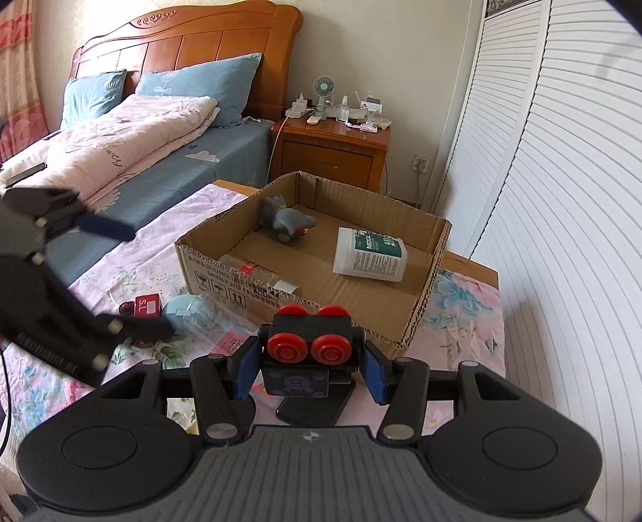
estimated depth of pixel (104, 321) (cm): 12.5
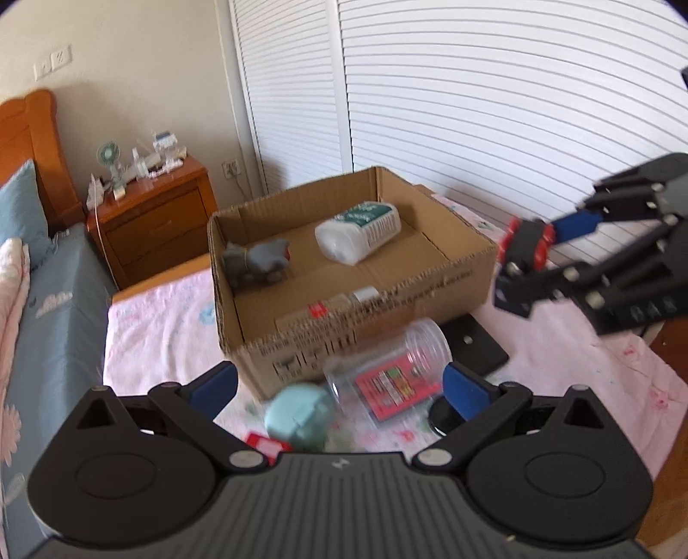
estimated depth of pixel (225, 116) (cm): 126.7
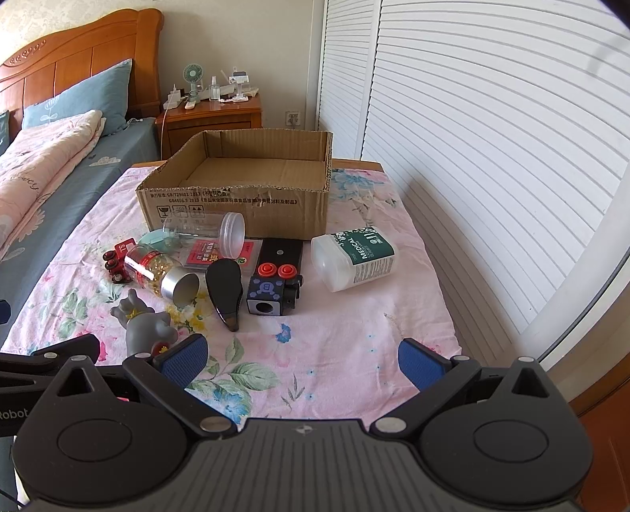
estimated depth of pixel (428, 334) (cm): 28.7
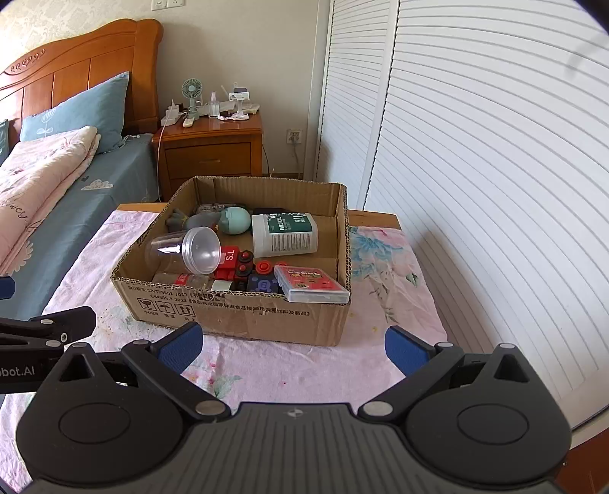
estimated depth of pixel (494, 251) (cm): 36.8
